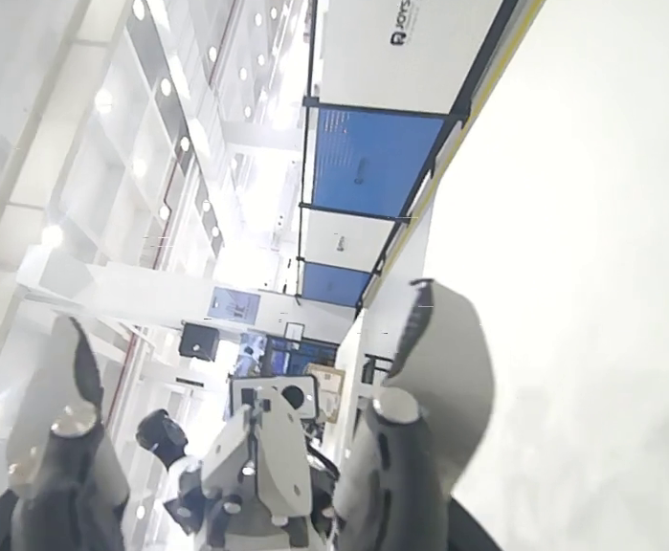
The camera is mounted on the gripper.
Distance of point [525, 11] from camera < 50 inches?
No.
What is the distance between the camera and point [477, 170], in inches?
23 inches, roughly.
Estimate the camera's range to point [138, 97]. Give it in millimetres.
Looks like 7507 millimetres.
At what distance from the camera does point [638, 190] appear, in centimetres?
The camera is 28 centimetres from point [638, 190].
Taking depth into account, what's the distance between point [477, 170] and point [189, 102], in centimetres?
That's roughly 882 centimetres.
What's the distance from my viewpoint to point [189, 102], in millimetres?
Its depth is about 8246 millimetres.
